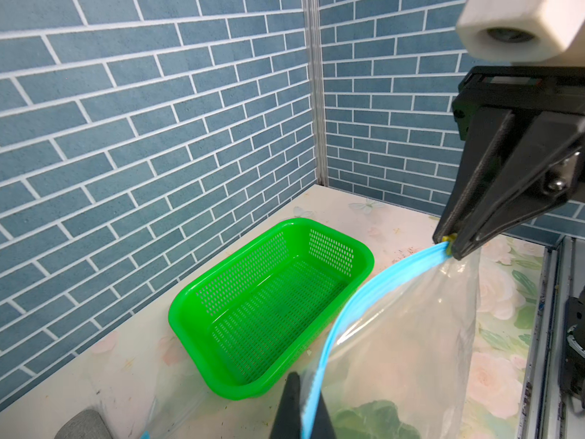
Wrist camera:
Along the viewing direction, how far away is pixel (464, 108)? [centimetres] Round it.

16 centimetres

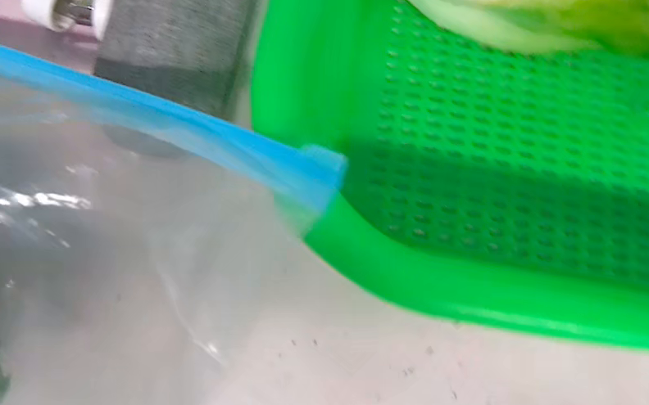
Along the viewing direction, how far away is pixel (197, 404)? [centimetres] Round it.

23 centimetres

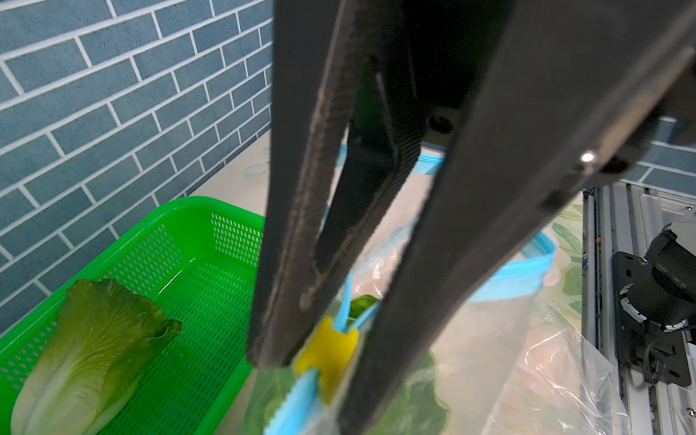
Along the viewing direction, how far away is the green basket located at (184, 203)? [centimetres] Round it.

46 centimetres

